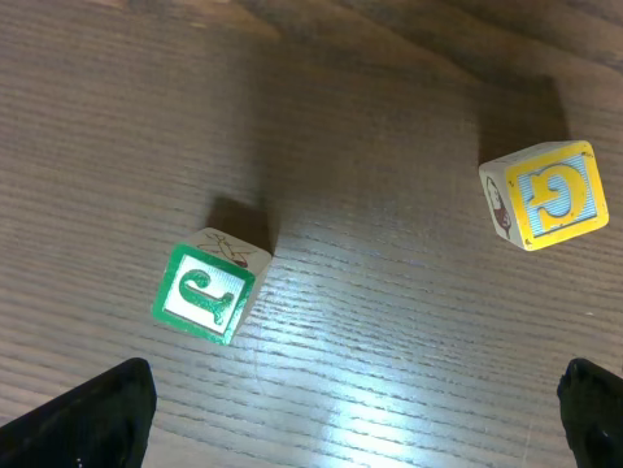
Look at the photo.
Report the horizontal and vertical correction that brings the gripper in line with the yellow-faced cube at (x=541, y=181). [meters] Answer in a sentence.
The planar move that aligns the end effector with the yellow-faced cube at (x=541, y=181) is 0.063 metres to the right and 0.027 metres up.
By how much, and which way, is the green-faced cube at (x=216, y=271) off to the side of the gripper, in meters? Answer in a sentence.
In the left-right direction, the green-faced cube at (x=216, y=271) is displaced from the claw by 0.046 metres to the left.
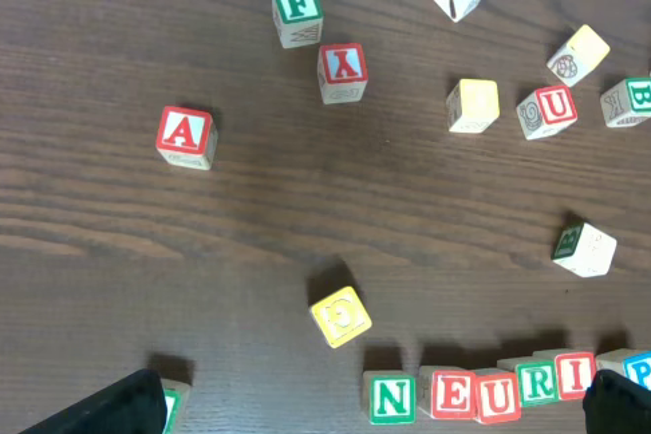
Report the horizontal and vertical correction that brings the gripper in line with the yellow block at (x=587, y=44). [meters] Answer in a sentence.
The planar move that aligns the end effector with the yellow block at (x=587, y=44) is 0.174 metres to the right and 0.062 metres up.
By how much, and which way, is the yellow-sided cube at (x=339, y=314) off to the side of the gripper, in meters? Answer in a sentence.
In the left-right direction, the yellow-sided cube at (x=339, y=314) is displaced from the claw by 0.020 metres to the left.
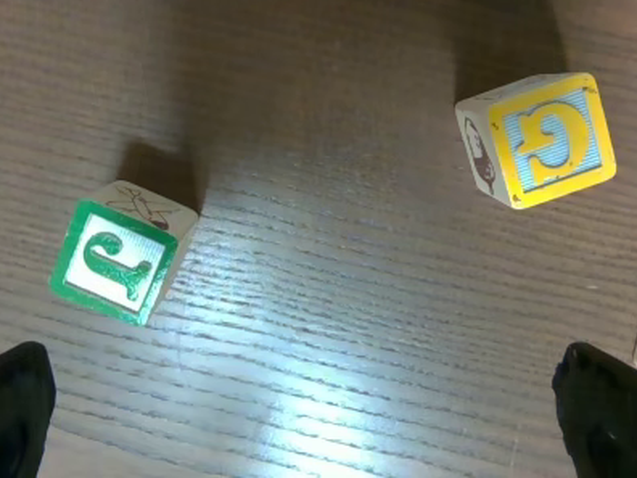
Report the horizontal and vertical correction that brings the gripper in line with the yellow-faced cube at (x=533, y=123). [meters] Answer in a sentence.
The planar move that aligns the end effector with the yellow-faced cube at (x=533, y=123) is 0.063 metres to the right and 0.027 metres up.
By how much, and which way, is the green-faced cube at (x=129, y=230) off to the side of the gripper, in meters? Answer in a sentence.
In the left-right direction, the green-faced cube at (x=129, y=230) is displaced from the claw by 0.046 metres to the left.
